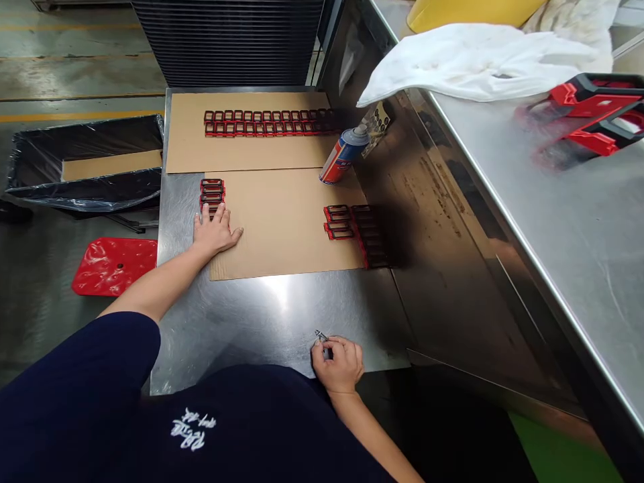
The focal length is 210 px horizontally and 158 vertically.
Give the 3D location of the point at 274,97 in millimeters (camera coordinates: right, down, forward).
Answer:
(-158, -642, 676)

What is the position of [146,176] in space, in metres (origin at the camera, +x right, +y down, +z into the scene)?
(-0.618, -0.313, 0.619)

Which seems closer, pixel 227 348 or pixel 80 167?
pixel 227 348

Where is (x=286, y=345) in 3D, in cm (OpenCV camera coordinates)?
(-8.0, 30.5, 47.3)

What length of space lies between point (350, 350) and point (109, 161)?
4.440 ft

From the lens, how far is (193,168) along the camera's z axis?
53.1 cm

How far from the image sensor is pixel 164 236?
46.5cm

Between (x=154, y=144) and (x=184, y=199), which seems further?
(x=154, y=144)

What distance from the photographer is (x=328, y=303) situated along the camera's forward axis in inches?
20.80

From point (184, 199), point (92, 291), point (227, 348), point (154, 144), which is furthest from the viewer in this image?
point (154, 144)

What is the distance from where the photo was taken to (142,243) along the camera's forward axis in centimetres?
74.9

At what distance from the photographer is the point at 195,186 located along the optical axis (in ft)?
1.732

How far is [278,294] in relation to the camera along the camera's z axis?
501 millimetres

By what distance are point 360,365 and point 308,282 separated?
0.228 meters

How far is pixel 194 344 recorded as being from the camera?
422 millimetres

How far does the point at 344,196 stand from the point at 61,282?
172.0 cm

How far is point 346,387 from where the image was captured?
0.437 metres

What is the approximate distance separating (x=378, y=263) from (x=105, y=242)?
1.035 m

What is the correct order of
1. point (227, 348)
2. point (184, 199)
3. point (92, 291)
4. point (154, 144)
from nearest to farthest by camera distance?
1. point (227, 348)
2. point (184, 199)
3. point (92, 291)
4. point (154, 144)

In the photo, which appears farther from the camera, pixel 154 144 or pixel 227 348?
pixel 154 144

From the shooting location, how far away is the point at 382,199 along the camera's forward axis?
58.1 centimetres

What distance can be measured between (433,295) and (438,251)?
11.3 cm

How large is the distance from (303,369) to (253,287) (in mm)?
246
